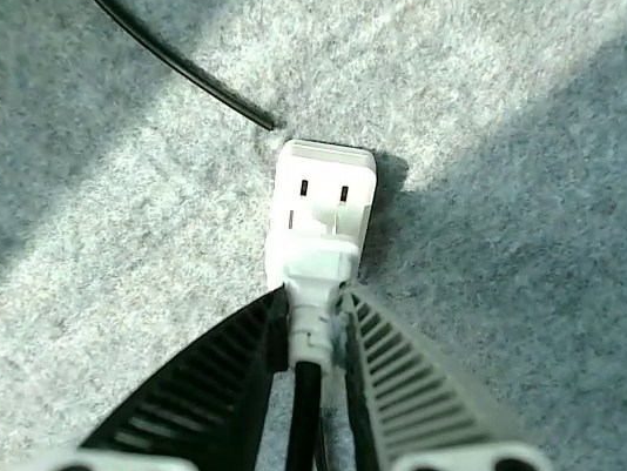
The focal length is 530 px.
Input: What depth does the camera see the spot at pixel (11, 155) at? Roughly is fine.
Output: I'd say 7 in.
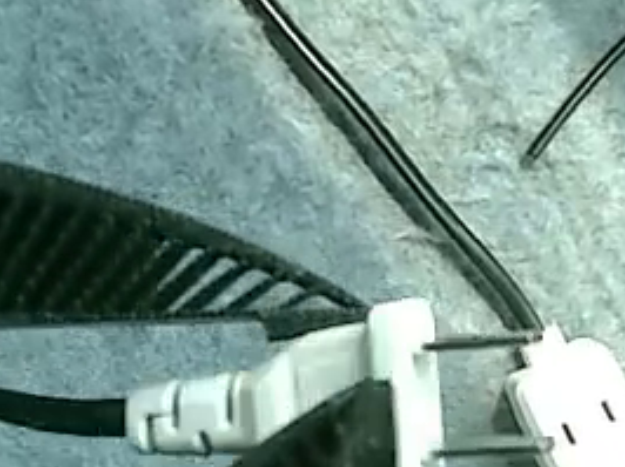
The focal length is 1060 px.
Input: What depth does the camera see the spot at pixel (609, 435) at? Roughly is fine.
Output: I'd say 11 in.
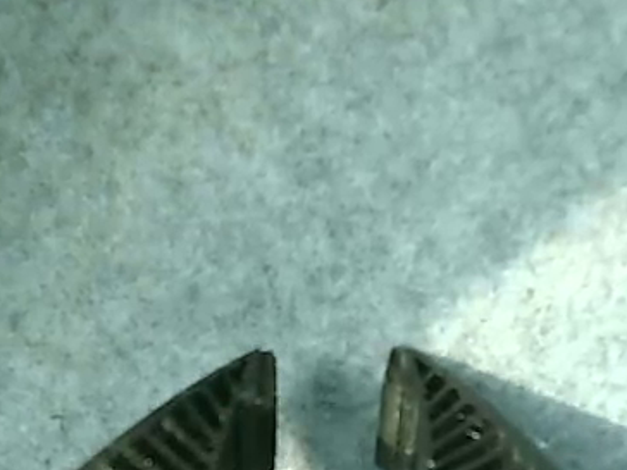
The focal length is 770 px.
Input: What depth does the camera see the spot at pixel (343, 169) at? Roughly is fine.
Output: I'd say 5 in.
